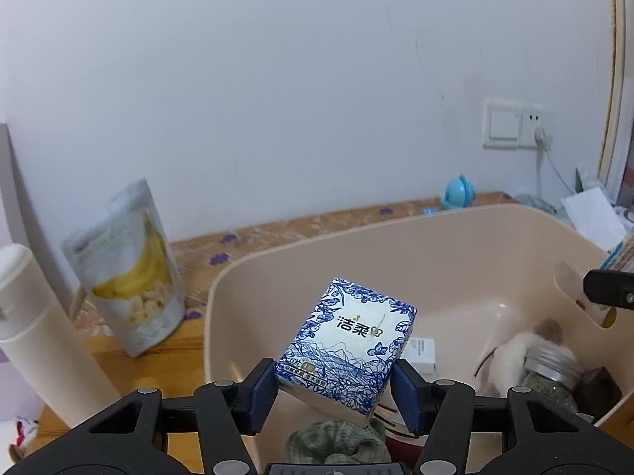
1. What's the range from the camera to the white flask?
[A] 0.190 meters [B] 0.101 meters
[A] 0.190 meters
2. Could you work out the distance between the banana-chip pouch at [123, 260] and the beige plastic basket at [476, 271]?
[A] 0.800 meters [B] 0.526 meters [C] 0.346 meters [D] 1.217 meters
[C] 0.346 meters
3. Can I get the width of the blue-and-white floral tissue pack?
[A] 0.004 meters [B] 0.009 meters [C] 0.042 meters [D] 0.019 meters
[C] 0.042 meters
